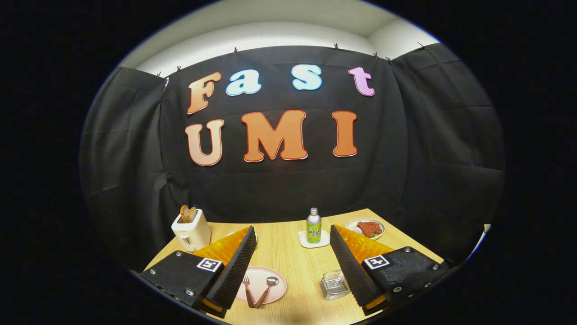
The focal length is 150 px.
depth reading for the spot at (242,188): 80.0 cm
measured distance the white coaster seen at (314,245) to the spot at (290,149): 54.2 cm
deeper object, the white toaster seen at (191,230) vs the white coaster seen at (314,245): The white coaster
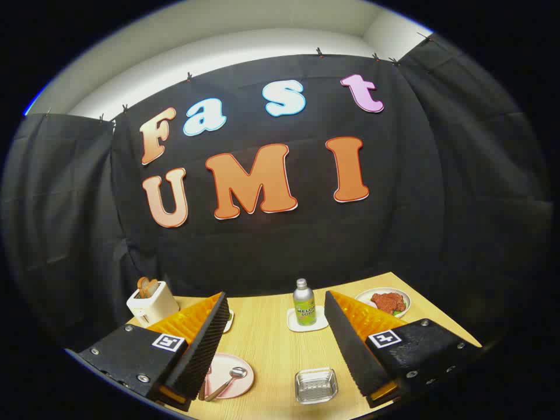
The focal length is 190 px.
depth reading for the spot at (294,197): 73.7 cm
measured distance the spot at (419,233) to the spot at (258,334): 83.7 cm
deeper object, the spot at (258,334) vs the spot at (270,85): The spot at (270,85)
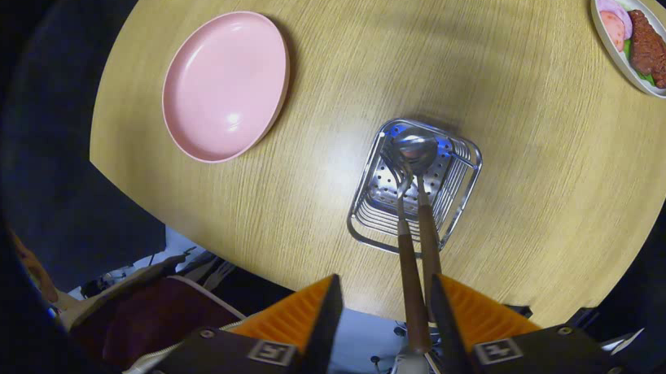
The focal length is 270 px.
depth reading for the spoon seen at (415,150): 22.6 cm
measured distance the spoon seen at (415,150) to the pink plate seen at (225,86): 23.3 cm
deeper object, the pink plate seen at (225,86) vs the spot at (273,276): The spot at (273,276)
